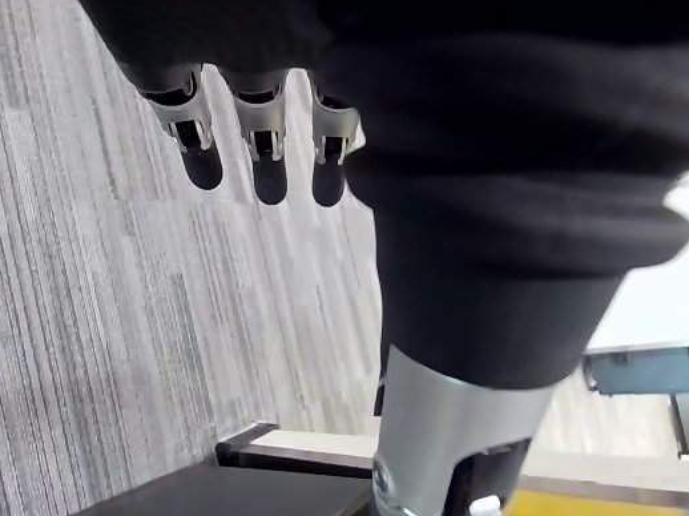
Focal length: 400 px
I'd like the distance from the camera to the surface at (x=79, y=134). 0.605 metres.
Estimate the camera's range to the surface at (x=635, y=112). 0.049 metres.
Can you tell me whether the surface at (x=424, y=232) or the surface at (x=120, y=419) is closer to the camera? The surface at (x=424, y=232).
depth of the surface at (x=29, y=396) 0.500 metres.
